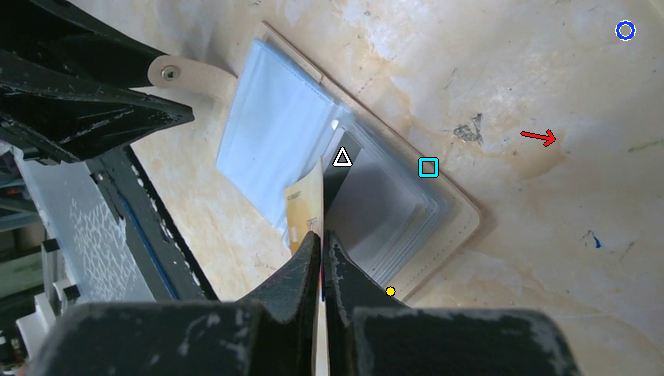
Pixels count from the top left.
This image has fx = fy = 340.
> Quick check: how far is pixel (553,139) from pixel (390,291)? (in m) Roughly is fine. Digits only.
0.10
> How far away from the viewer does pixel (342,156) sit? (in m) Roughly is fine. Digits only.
0.16
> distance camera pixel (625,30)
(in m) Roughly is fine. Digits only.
0.10
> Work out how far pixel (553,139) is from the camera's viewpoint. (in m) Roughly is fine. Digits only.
0.12
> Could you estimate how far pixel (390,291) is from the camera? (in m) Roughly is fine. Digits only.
0.18
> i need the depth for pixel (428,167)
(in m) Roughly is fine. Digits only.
0.15
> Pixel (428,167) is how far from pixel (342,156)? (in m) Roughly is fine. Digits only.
0.04
